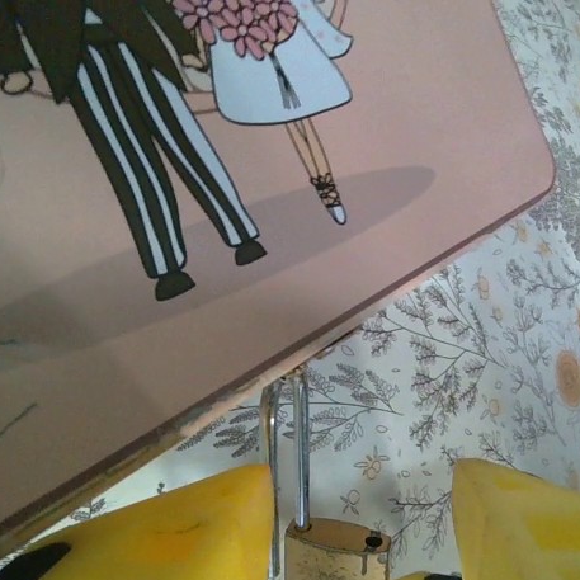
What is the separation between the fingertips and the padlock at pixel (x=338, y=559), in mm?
I'd put it at 53 millimeters.
